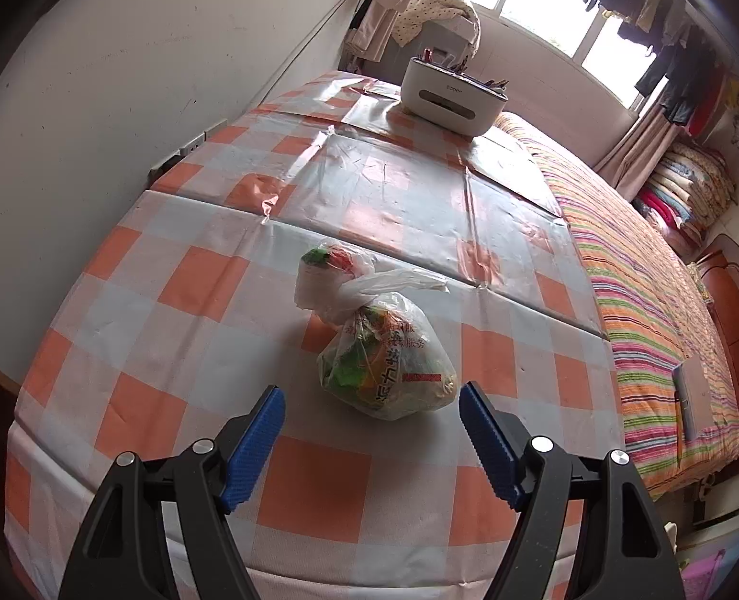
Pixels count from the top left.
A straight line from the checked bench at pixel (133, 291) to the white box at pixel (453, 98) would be 55.6 cm long.
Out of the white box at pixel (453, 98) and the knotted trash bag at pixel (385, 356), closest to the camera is the knotted trash bag.
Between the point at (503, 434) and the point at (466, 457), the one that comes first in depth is the point at (503, 434).
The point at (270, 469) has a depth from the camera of 13.4 cm.
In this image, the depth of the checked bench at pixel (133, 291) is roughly 16.4 cm.
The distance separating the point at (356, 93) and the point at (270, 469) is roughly 63.4 cm.
